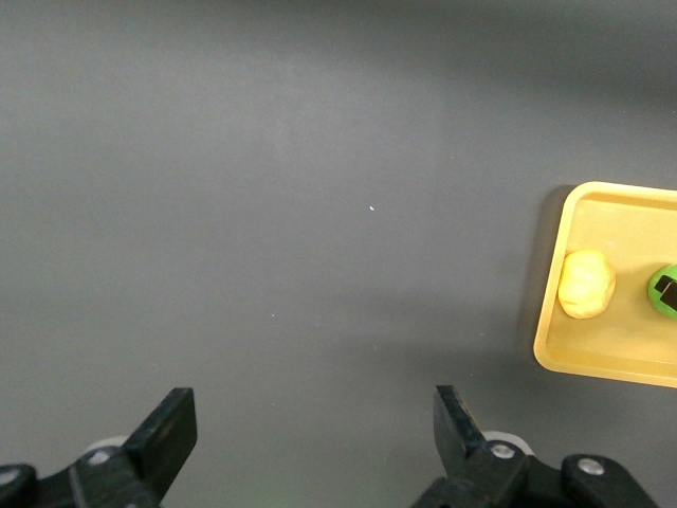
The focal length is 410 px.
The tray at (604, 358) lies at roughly 0.581 metres from the camera.
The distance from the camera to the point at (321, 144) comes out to 0.565 metres.
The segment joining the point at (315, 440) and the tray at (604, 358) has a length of 0.444 metres.
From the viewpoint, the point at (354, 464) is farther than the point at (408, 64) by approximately 0.101 metres.
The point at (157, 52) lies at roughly 0.557 metres from the camera.
